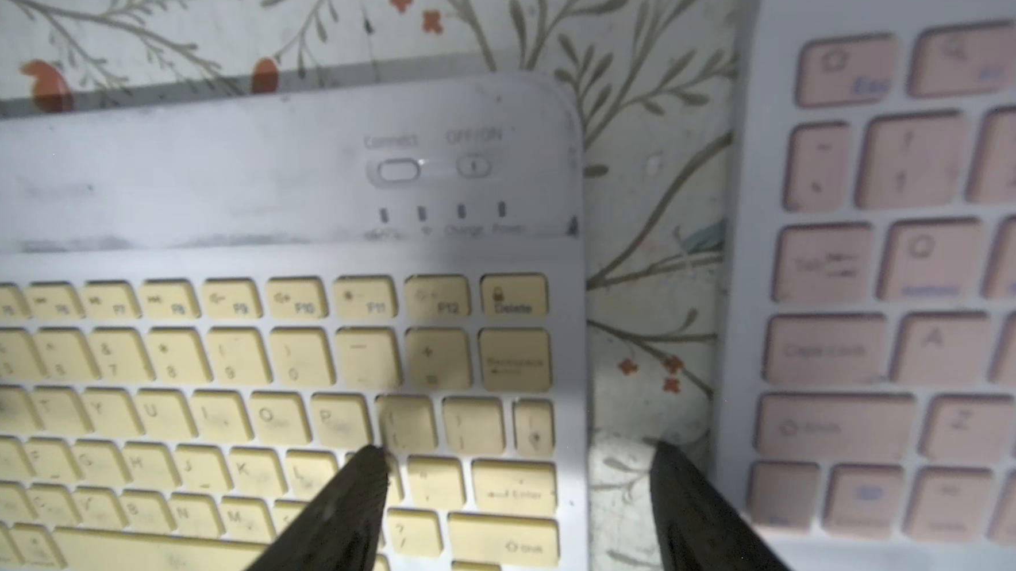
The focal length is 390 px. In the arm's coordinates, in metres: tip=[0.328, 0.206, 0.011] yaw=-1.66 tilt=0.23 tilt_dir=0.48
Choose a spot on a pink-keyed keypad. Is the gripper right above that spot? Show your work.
Pink-keyed keypad: at (924, 425)
Going straight down, the gripper lands at: (525, 469)
Error right in the picture ≈ 0.081 m
Error up in the picture ≈ 0.022 m
Picture right, in the arm's axes = (cos(yaw), sin(yaw)) = (cos(-1.66), sin(-1.66)) = (-0.089, -0.996)
Picture up, in the arm's axes = (-sin(yaw), cos(yaw)) = (0.996, -0.089)
Move = error right × picture right + error up × picture up = 0.081 × (-0.089, -0.996) + 0.022 × (0.996, -0.089) = (0.015, -0.083) m
Goal = tip + move = (0.328, 0.206) + (0.015, -0.083) = (0.343, 0.123) m
Length of the move = √(0.015² + (-0.083)²) = 0.084 m
Lined up (within 0.02 m)? 0.084 ≥ 0.02, so no
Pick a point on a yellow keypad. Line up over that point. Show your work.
Yellow keypad: at (296, 296)
Going straight down, the gripper lands at: (525, 469)
Error right in the picture ≈ -0.053 m
Error up in the picture ≈ 0.040 m
Picture right, in the arm's axes = (cos(yaw), sin(yaw)) = (cos(-1.66), sin(-1.66)) = (-0.089, -0.996)
Picture up, in the arm's axes = (-sin(yaw), cos(yaw)) = (0.996, -0.089)
Move = error right × picture right + error up × picture up = -0.053 × (-0.089, -0.996) + 0.040 × (0.996, -0.089) = (0.045, 0.049) m
Goal = tip + move = (0.328, 0.206) + (0.045, 0.049) = (0.373, 0.255) m
Length of the move = √(0.045² + 0.049²) = 0.067 m
Already lined up (within 0.02 m)? 0.067 ≥ 0.02, so no
